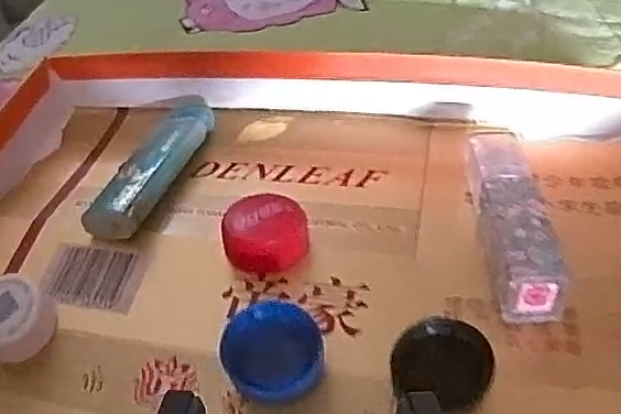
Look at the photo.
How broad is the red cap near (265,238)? Around 0.030 metres across.
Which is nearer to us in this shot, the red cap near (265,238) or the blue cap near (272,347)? The blue cap sits closer.
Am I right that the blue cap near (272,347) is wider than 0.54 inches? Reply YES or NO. YES
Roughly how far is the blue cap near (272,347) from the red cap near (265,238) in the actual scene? Close to 0.044 metres.
